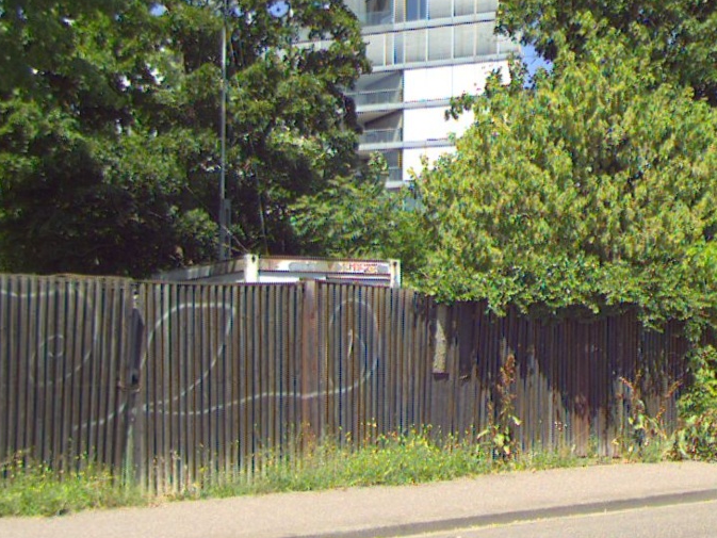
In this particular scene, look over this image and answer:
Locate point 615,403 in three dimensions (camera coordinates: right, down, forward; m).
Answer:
(3.41, 1.70, 13.62)

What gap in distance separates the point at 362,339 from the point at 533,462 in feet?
7.89

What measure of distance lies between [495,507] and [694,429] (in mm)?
5081

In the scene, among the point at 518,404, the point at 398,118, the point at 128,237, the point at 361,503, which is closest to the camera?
the point at 361,503

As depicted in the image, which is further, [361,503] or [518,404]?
[518,404]

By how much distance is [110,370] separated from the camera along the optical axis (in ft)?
32.6

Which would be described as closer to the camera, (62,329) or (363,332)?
(62,329)

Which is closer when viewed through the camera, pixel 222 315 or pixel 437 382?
pixel 222 315

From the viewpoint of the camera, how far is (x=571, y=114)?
1671 cm

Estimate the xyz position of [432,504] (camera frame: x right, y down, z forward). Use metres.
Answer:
(0.66, 2.00, 9.14)

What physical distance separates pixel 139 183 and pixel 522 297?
1750 cm

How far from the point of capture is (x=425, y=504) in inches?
360

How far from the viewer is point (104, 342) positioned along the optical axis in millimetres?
9854

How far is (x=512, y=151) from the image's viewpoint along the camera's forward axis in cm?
1612

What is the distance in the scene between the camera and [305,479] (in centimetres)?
1042

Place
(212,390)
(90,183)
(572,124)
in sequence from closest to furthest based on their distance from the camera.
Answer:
(212,390), (572,124), (90,183)

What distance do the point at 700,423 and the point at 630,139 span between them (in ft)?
19.2

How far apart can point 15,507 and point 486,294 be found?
18.0 feet

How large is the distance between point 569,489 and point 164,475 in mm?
3880

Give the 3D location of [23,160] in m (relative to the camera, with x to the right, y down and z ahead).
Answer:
(-8.51, -2.63, 27.84)

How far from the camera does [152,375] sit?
10.2 metres

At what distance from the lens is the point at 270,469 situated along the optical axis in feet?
34.4

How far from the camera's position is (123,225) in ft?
94.8
